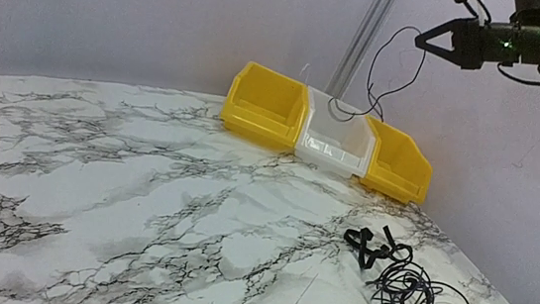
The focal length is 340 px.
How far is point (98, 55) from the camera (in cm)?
45.3
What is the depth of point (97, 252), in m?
0.237
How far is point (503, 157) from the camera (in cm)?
51.9
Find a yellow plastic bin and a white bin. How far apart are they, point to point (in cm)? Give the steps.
Yellow plastic bin: at (275, 123), depth: about 49.0 cm
White bin: at (335, 152), depth: about 50.8 cm
Gap in the image plane: about 9.9 cm
Depth gap = 50.8 - 49.0 = 1.8 cm
Distance = sqrt(gap in the image plane^2 + depth gap^2) = sqrt(9.9^2 + 1.8^2) = 10.1 cm
